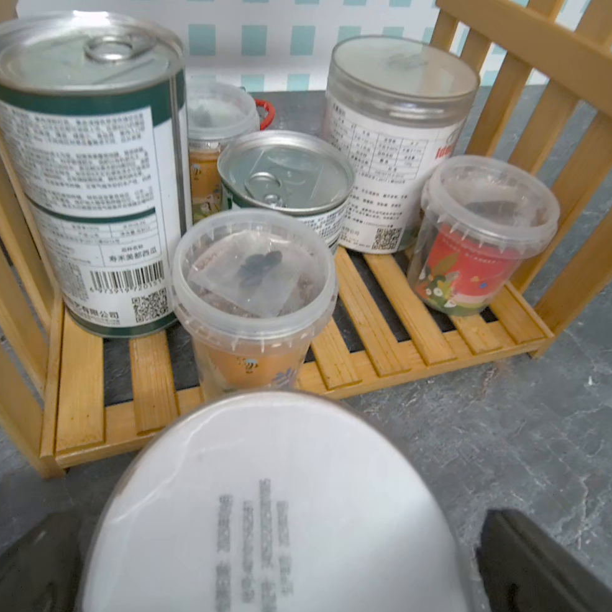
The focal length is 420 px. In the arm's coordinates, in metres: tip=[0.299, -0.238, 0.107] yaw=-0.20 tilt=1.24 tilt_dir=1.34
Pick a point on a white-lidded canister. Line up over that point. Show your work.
White-lidded canister: pixel (268, 599)
Spot straight below the gripper: (275, 537)
Offset right in the picture ~ -0.002 m
Offset up in the picture ~ -0.012 m
Picture right, in the arm's axes = (cos(yaw), sin(yaw)) = (cos(-0.20), sin(-0.20)) = (0.980, -0.199)
Picture up, in the arm's axes = (-sin(yaw), cos(yaw)) = (0.199, 0.980)
Move = offset right * picture right + offset up * picture up = -0.002 * (0.980, -0.199) + (-0.012) * (0.199, 0.980) = (-0.004, -0.011) m
Goal = tip + move = (0.299, -0.238) + (-0.004, -0.011) = (0.295, -0.249) m
Length of the move = sqrt((-0.004)**2 + (-0.011)**2) = 0.012 m
Lined up to begin with (within 0.02 m)? 0.012 < 0.02, so yes
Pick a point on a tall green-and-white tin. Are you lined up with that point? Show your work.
Tall green-and-white tin: pixel (86, 186)
Spot straight below the gripper: (275, 537)
Offset right in the picture ~ -0.070 m
Offset up in the picture ~ 0.104 m
Picture right, in the arm's axes = (cos(yaw), sin(yaw)) = (cos(-0.20), sin(-0.20)) = (0.980, -0.199)
Picture up, in the arm's axes = (-sin(yaw), cos(yaw)) = (0.199, 0.980)
Move = offset right * picture right + offset up * picture up = -0.070 * (0.980, -0.199) + 0.104 * (0.199, 0.980) = (-0.048, 0.116) m
Goal = tip + move = (0.299, -0.238) + (-0.048, 0.116) = (0.251, -0.122) m
Length of the move = sqrt((-0.048)**2 + 0.116**2) = 0.126 m
Lined up (within 0.02 m)? 0.126 >= 0.02, so no
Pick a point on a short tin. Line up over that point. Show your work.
Short tin: pixel (286, 176)
Spot straight below the gripper: (275, 537)
Offset right in the picture ~ 0.007 m
Offset up in the picture ~ 0.172 m
Picture right, in the arm's axes = (cos(yaw), sin(yaw)) = (cos(-0.20), sin(-0.20)) = (0.980, -0.199)
Picture up, in the arm's axes = (-sin(yaw), cos(yaw)) = (0.199, 0.980)
Move = offset right * picture right + offset up * picture up = 0.007 * (0.980, -0.199) + 0.172 * (0.199, 0.980) = (0.041, 0.167) m
Goal = tip + move = (0.299, -0.238) + (0.041, 0.167) = (0.340, -0.071) m
Length of the move = sqrt(0.041**2 + 0.167**2) = 0.172 m
Lined up to begin with (within 0.02 m)? 0.172 >= 0.02, so no
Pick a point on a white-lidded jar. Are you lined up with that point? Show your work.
White-lidded jar: pixel (395, 135)
Spot straight below the gripper: (275, 537)
Offset right in the picture ~ 0.064 m
Offset up in the picture ~ 0.184 m
Picture right, in the arm's axes = (cos(yaw), sin(yaw)) = (cos(-0.20), sin(-0.20)) = (0.980, -0.199)
Picture up, in the arm's axes = (-sin(yaw), cos(yaw)) = (0.199, 0.980)
Move = offset right * picture right + offset up * picture up = 0.064 * (0.980, -0.199) + 0.184 * (0.199, 0.980) = (0.099, 0.168) m
Goal = tip + move = (0.299, -0.238) + (0.099, 0.168) = (0.398, -0.070) m
Length of the move = sqrt(0.099**2 + 0.168**2) = 0.195 m
Lined up (within 0.02 m)? 0.195 >= 0.02, so no
